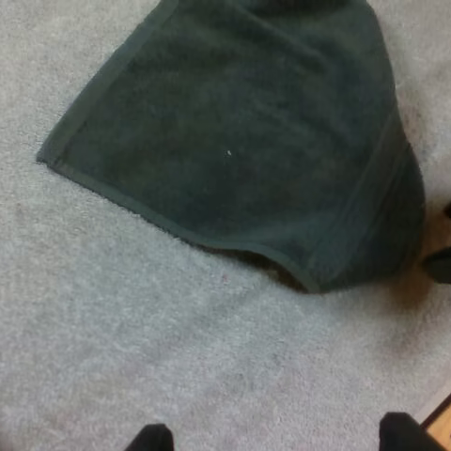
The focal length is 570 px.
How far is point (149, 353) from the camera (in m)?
0.342
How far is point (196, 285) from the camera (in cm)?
36.2
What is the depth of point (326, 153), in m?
0.411
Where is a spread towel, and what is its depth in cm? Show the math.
Position in the image: (239, 132)
Opposite edges: (113, 55), (422, 180)
Apparent span = √((422 - 113)² + (180 - 55)²) = 333 px
Real span ≈ 23.0 cm
Distance = focal length · real span / apparent span = 570 · 23.0 / 333 = 39.4 cm
